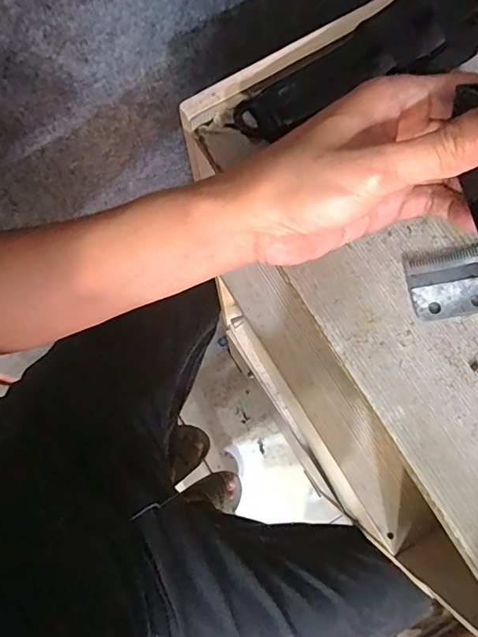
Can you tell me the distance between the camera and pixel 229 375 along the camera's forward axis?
1.16m

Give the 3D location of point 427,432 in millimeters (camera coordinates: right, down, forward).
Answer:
(105, 64, 259)

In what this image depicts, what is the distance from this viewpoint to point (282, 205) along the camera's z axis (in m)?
0.23

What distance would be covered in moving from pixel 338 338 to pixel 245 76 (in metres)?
0.17

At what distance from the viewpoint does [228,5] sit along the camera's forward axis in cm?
43.5

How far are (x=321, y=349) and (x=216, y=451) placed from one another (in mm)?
669

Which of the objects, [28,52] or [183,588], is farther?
[183,588]

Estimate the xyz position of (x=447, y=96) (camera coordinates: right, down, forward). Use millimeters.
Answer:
(100, -107, 232)

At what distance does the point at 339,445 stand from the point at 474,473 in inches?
10.94

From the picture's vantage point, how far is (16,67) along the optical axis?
37.4 centimetres

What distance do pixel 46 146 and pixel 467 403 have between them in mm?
427

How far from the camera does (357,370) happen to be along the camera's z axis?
10.58 inches

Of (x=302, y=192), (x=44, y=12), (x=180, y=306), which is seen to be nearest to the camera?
(x=302, y=192)

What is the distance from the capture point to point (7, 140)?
0.43 meters

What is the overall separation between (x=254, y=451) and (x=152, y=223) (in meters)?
0.95

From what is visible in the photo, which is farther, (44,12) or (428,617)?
(428,617)

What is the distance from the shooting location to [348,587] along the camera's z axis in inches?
21.95

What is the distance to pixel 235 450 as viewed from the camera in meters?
1.13

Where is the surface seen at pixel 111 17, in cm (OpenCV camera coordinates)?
(-10.0, -23.4, 37.9)

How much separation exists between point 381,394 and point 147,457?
0.38 meters

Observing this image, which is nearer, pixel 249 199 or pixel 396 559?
pixel 249 199

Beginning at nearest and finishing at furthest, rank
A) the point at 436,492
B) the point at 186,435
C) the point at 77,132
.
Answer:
the point at 436,492
the point at 77,132
the point at 186,435

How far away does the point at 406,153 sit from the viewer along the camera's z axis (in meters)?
0.21
